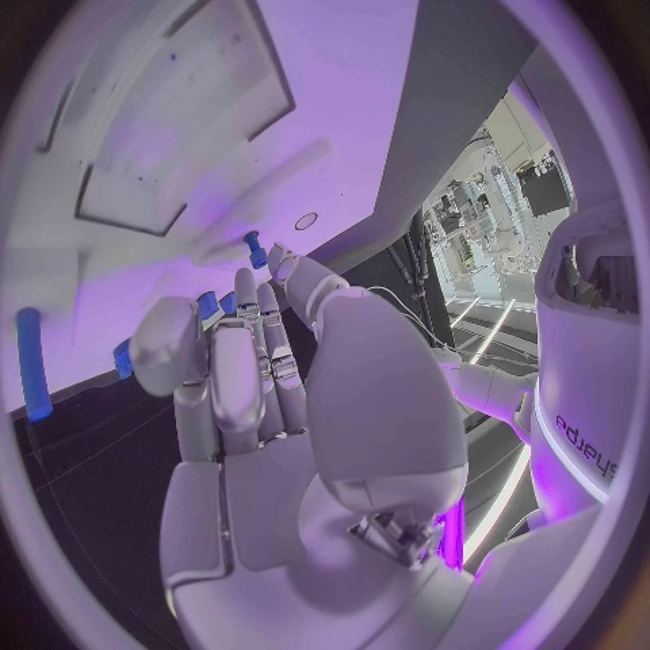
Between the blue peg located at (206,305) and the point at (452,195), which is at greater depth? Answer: The point at (452,195)
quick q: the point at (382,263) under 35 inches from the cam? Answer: Yep
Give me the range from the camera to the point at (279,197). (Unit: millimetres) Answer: About 108 millimetres
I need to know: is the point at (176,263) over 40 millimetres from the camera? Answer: Yep
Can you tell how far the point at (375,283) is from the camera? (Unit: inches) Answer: About 26.3 inches
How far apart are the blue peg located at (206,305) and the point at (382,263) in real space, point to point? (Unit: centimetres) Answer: About 63.4 centimetres
